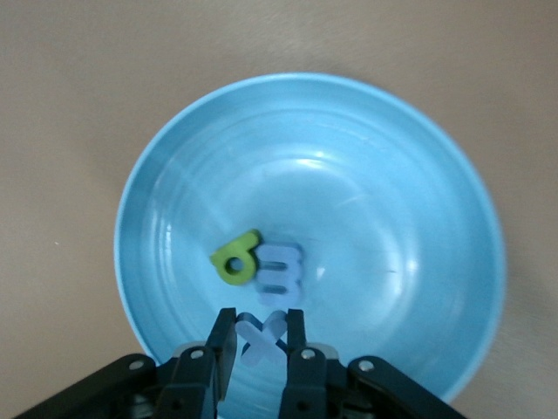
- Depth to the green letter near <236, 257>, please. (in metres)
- The green letter near <236, 257> is at a depth of 0.193 m.
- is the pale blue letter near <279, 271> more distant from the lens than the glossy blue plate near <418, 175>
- yes
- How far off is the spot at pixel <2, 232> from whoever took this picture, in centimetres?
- The distance between the lens and the spot at pixel <2, 232> is 23.4 cm.
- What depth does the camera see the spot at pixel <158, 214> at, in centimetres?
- The spot at pixel <158, 214> lies at roughly 19.3 cm from the camera.
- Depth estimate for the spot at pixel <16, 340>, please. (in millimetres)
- The distance from the camera to the spot at pixel <16, 340> is 250 mm.
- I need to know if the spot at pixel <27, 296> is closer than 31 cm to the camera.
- yes
